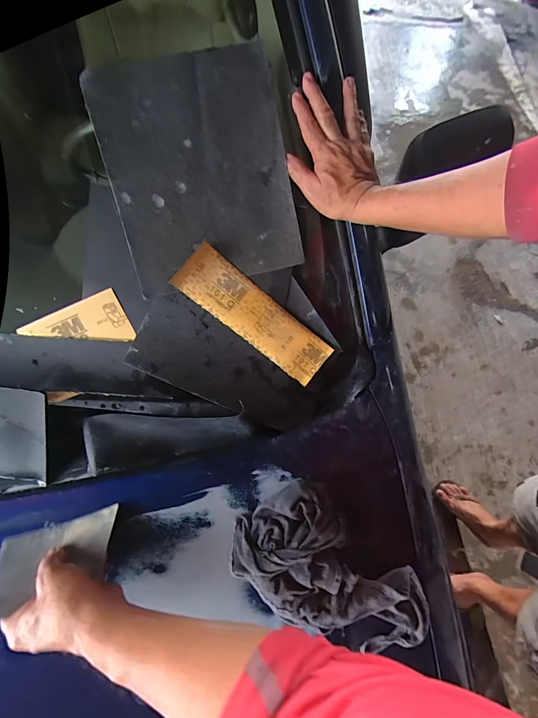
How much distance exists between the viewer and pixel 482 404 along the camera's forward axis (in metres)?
1.82

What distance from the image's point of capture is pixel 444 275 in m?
2.21

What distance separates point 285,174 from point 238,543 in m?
0.48

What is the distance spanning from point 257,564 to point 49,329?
418 mm

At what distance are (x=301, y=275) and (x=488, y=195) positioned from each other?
24.1 cm

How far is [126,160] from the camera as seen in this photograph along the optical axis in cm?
43.6

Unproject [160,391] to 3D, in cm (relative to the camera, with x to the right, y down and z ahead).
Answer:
(-15.6, 4.6, 47.9)

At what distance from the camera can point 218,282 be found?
46.8 centimetres

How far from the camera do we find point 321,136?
43.3 cm

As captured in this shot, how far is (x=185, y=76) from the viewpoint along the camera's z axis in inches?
16.87

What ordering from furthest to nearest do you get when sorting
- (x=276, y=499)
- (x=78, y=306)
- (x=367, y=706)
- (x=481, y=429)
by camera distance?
(x=481, y=429) → (x=78, y=306) → (x=276, y=499) → (x=367, y=706)

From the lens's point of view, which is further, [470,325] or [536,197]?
[470,325]

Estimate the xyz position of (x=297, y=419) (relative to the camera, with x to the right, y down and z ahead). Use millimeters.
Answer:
(42, 88, 490)

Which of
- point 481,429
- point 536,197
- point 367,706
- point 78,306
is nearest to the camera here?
point 367,706

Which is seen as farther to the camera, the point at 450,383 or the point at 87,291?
the point at 450,383

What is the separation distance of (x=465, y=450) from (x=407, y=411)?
148.1cm

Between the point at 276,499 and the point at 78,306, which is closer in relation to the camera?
the point at 276,499

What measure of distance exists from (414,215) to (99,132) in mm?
404

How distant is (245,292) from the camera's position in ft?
1.56

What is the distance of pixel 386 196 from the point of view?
0.40m

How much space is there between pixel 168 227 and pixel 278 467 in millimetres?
359

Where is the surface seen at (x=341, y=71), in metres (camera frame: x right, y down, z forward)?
(0.101, -0.404, 0.469)

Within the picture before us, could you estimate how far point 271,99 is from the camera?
44.1 cm
